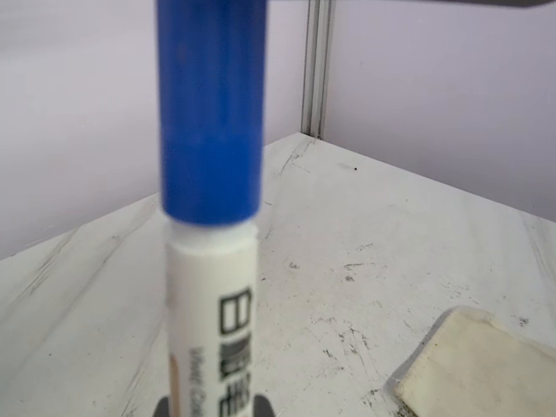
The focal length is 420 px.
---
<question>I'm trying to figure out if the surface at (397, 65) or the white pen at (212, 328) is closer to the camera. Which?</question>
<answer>white pen at (212, 328)</answer>
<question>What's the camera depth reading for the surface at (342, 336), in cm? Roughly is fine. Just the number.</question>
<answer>37</answer>
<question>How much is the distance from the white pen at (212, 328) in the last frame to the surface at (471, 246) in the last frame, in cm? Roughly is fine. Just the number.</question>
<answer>49</answer>
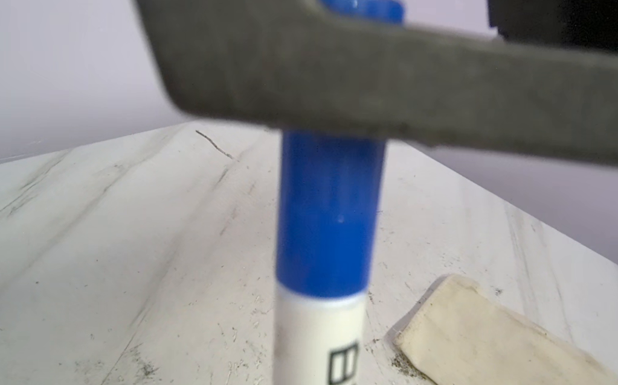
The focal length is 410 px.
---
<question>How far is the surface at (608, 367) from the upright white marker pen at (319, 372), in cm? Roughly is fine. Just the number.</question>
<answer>40</answer>
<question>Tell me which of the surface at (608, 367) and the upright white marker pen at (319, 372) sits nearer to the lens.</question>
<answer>upright white marker pen at (319, 372)</answer>
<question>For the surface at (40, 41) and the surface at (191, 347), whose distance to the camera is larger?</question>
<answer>surface at (40, 41)</answer>
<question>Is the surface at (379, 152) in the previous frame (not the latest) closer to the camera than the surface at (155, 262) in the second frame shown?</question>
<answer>No.</answer>
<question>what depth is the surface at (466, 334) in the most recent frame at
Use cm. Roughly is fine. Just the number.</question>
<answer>33</answer>
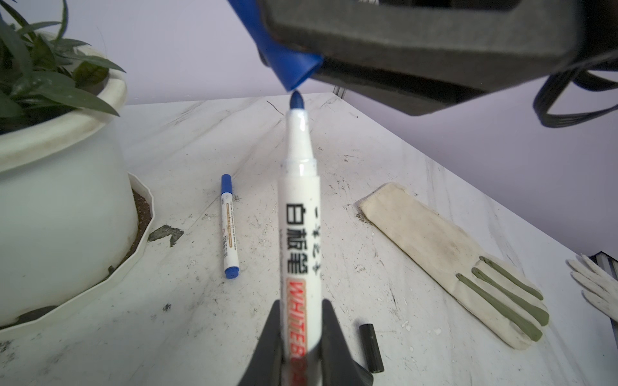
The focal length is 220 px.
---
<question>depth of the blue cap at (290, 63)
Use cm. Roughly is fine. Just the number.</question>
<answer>6</answer>
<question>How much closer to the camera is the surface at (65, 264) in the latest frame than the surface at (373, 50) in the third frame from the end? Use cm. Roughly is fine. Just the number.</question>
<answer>54</answer>
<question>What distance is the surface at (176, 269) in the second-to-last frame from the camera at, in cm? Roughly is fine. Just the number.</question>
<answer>33</answer>
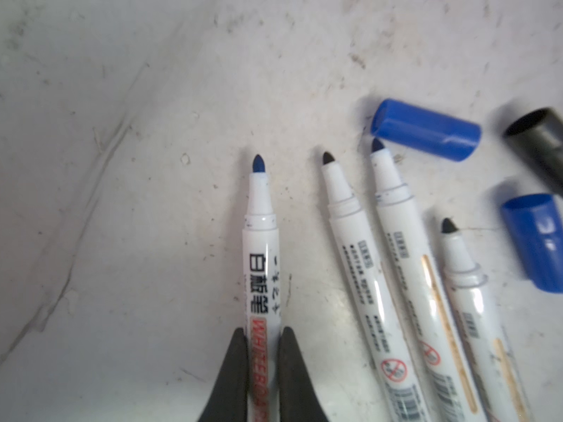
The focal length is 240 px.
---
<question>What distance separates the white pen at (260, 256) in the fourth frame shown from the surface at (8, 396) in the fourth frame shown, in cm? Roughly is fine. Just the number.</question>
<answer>13</answer>
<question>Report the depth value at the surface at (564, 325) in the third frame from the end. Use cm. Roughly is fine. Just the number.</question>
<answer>38</answer>
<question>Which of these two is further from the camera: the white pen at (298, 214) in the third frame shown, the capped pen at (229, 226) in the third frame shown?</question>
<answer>capped pen</answer>
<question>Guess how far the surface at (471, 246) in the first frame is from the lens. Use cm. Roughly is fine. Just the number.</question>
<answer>49</answer>
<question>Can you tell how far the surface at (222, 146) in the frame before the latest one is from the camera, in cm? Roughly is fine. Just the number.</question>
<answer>36</answer>
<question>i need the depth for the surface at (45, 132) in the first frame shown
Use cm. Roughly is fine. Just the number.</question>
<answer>43</answer>
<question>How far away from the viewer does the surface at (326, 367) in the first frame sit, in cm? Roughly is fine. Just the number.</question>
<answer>35</answer>
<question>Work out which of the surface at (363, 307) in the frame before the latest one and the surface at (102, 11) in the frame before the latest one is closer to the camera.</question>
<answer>surface at (363, 307) in the frame before the latest one</answer>
